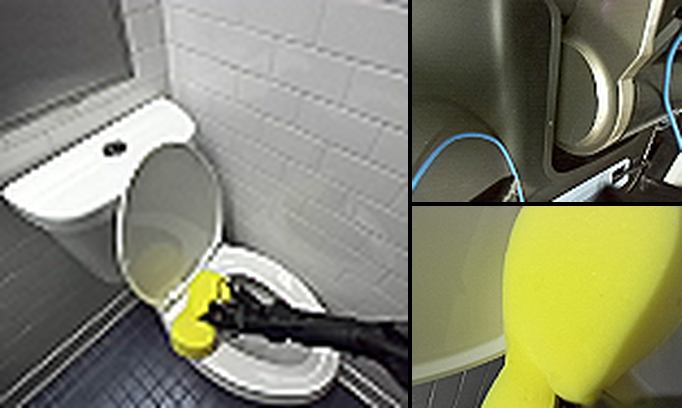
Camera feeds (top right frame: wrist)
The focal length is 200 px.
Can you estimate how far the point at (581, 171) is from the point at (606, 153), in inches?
2.0 in

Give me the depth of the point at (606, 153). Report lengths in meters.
0.283 m

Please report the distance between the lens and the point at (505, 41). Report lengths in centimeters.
18.4 cm

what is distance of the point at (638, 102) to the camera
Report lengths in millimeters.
167 mm

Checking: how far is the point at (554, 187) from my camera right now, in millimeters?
264 mm

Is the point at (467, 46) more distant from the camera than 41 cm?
no

